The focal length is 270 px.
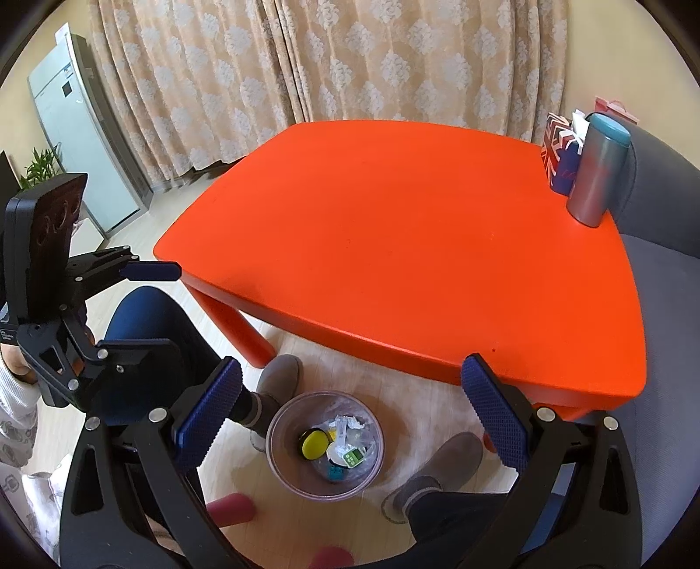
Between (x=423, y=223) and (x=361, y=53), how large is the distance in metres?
1.134

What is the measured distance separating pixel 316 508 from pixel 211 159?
1.854 metres

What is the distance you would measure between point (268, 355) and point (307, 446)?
0.298 m

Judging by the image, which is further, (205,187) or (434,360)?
(205,187)

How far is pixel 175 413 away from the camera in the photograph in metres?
0.067

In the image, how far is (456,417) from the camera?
1.882ft

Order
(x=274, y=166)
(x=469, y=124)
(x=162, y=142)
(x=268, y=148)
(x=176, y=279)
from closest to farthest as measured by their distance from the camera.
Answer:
(x=176, y=279), (x=274, y=166), (x=268, y=148), (x=469, y=124), (x=162, y=142)

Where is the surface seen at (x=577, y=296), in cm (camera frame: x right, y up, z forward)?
(24.5, -1.3, 21.3)

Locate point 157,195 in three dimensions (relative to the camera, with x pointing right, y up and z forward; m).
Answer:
(-1.660, 0.761, 1.793)

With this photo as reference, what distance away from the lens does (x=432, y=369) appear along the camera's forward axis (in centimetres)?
22.0

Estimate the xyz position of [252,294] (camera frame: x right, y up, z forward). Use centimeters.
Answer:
(-10.7, -1.2, 28.2)

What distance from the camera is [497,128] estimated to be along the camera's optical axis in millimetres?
989

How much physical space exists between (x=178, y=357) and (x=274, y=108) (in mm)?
1403

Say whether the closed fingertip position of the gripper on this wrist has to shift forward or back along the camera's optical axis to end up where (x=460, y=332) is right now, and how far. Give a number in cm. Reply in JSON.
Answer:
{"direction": "forward", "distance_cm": 8.9}

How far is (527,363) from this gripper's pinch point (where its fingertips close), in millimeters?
166

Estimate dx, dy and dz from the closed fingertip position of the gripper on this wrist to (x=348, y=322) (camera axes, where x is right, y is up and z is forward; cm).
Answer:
(-0.2, 0.1, 11.4)

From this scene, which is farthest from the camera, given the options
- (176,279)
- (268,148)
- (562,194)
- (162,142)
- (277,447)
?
(162,142)

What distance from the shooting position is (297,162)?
469 mm

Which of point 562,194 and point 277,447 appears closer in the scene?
point 562,194

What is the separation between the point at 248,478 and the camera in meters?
0.531

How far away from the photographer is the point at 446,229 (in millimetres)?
299

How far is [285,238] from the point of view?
1.083 ft

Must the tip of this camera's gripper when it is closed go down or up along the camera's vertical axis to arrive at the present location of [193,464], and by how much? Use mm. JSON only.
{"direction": "down", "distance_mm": 21}

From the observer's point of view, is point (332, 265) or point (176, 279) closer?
point (176, 279)

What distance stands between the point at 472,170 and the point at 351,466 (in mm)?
622

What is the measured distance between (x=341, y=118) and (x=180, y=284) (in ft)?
3.593

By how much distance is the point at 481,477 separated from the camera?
1.487 ft
